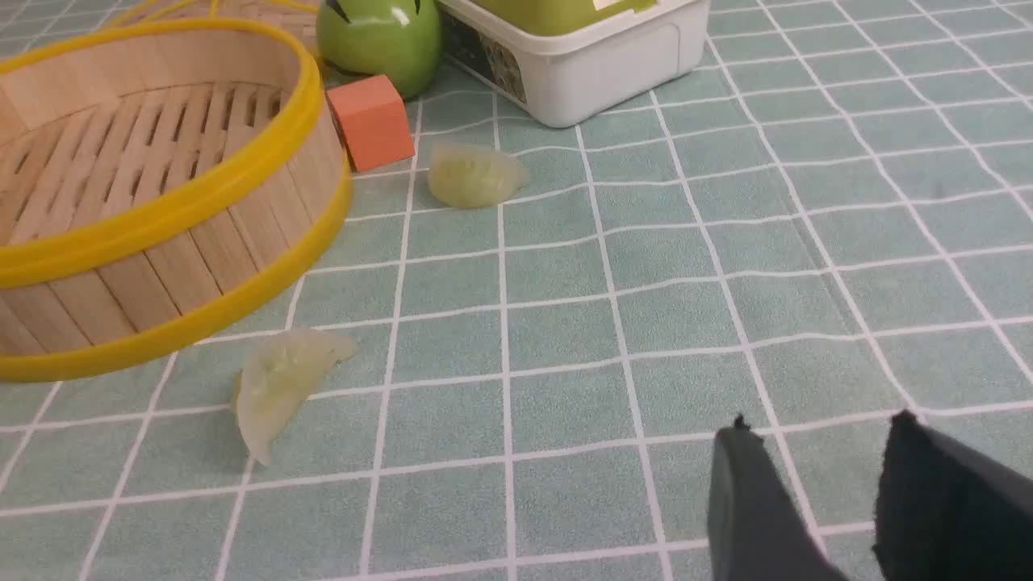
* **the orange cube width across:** 1.4 in
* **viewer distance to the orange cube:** 15.6 in
